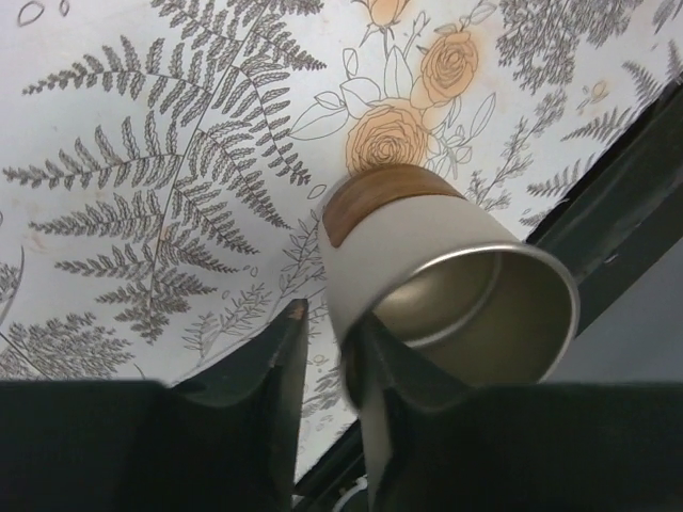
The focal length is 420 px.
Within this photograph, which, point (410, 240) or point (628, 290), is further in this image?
point (628, 290)

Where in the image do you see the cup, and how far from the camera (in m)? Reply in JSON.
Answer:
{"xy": [448, 288], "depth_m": 0.172}

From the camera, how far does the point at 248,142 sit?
0.522 ft

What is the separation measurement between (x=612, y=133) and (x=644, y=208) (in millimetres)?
77

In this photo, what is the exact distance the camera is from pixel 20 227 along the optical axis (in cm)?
14.6

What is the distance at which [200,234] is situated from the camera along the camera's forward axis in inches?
6.76

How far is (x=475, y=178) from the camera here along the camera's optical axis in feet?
0.68

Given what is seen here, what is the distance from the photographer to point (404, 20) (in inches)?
6.14

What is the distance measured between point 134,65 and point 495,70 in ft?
0.47

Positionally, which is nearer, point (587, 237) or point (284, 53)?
point (284, 53)

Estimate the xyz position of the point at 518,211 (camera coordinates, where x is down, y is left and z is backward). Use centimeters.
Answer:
(-2.7, -10.2, -23.1)

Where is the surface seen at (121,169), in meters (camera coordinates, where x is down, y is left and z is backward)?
(-0.032, 0.076, -0.148)

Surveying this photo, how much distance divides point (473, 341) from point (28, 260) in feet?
0.57

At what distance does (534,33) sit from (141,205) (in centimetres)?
17.7

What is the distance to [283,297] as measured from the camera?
204 mm

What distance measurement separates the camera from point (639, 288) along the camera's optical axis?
323 millimetres

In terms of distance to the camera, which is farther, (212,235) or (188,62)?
(212,235)

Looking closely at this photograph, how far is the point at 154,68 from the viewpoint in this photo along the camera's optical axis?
0.446 feet
